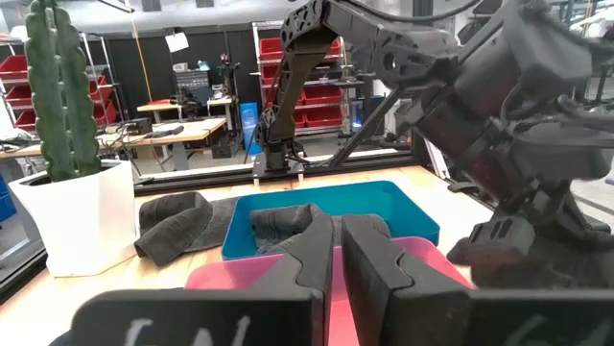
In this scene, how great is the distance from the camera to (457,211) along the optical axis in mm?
564

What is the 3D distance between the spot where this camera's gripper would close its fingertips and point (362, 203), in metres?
0.435

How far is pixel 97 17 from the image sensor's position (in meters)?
3.682

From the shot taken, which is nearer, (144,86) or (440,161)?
(440,161)

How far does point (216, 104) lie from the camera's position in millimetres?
3496

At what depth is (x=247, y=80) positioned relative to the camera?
12.903ft

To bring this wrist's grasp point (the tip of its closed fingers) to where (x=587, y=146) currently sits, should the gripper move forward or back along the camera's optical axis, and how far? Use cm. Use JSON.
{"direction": "forward", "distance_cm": 10.6}

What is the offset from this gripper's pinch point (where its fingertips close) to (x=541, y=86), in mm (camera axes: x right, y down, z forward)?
(152, -82, 105)

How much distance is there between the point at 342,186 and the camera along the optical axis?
523 mm

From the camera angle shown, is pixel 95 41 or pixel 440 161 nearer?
pixel 440 161

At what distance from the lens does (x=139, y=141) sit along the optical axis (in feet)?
6.269

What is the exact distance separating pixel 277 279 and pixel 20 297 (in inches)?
21.62

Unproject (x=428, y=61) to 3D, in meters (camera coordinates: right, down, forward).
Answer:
(0.109, -0.105, 0.283)

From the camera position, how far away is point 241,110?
12.762 ft

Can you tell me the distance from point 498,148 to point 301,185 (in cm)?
52.9

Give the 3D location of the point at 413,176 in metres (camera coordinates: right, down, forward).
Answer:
(0.256, 0.001, 0.766)

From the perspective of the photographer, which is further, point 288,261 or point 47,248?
point 47,248

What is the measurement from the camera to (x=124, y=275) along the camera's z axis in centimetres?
45.5

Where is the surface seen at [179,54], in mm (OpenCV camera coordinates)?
(-1593, -1493, 3791)

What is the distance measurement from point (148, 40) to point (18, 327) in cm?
409.2

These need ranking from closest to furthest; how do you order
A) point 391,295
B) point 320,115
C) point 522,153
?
point 391,295
point 522,153
point 320,115

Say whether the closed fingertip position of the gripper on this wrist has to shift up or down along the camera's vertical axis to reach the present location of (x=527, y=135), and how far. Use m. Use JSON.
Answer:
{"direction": "up", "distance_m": 0.050}

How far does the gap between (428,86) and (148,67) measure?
13.781 feet

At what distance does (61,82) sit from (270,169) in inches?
18.12

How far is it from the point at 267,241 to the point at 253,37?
12.764 ft

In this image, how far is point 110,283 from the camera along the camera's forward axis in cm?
44.0

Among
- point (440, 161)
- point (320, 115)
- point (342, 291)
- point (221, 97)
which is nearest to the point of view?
point (342, 291)
